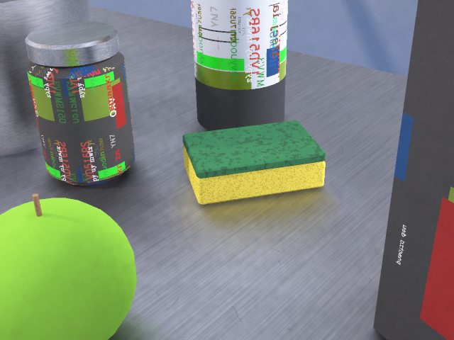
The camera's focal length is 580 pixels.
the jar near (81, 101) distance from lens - 0.38 metres
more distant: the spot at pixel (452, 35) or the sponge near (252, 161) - the sponge near (252, 161)
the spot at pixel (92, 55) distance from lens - 0.37 metres
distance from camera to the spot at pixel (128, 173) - 0.43 metres
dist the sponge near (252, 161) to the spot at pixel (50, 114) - 0.14 metres
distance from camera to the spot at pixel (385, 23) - 0.74 metres
